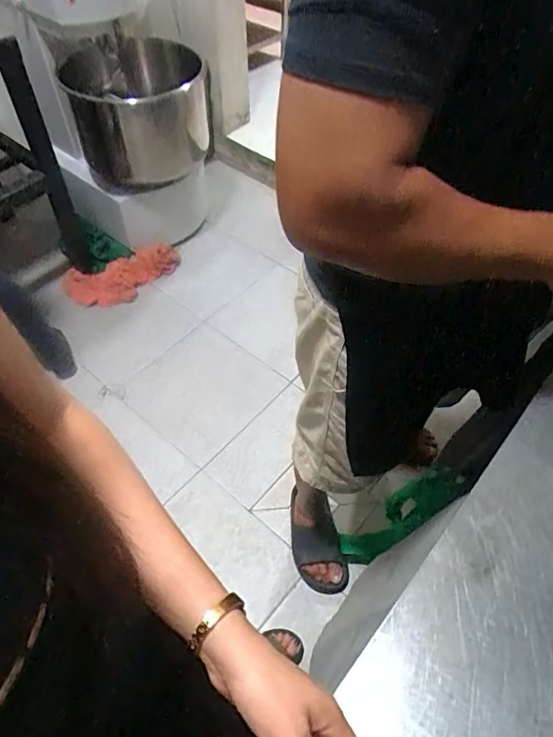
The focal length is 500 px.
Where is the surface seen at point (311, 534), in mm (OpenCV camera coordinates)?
(88, 420, 1260)

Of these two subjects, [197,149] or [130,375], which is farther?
[197,149]

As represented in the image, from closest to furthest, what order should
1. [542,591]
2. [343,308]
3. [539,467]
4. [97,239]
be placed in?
1. [542,591]
2. [539,467]
3. [343,308]
4. [97,239]

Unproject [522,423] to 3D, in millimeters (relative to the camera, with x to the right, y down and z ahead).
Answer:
(257, 57, 520)

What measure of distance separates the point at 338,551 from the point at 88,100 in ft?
5.213

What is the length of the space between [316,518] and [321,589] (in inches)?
6.54

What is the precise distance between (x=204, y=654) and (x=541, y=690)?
28.1cm

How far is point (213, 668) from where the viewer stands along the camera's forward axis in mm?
338

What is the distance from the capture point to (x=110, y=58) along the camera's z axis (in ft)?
5.277

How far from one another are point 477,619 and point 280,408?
109.2 cm

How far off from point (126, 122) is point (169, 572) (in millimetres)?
1667

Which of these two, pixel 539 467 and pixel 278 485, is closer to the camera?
pixel 539 467

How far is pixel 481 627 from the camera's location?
16.90 inches

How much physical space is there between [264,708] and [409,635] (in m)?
0.161

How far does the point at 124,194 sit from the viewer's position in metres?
1.701

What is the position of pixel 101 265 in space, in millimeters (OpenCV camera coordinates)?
(-639, -376, 1816)

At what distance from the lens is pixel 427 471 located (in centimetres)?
124.2

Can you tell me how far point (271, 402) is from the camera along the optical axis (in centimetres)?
155.7

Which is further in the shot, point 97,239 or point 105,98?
point 97,239

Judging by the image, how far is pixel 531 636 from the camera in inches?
16.86

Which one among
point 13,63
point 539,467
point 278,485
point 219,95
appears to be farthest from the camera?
point 219,95

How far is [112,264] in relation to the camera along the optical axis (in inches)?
71.04

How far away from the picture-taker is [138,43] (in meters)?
1.649
